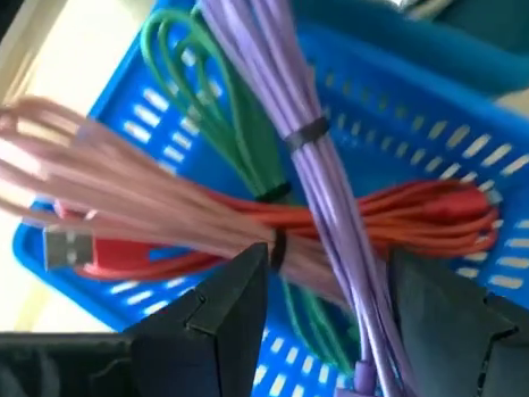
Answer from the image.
[request] Which gripper side, left or right, should face away from the silver USB plug seen at column 67, row 248 for a sideways push, as the camera sees it?
[reply] right
[request] If only the silver USB plug seen at column 67, row 248 can be moved, which way, left or right, should it go in the camera image to line up with the gripper?
[reply] right
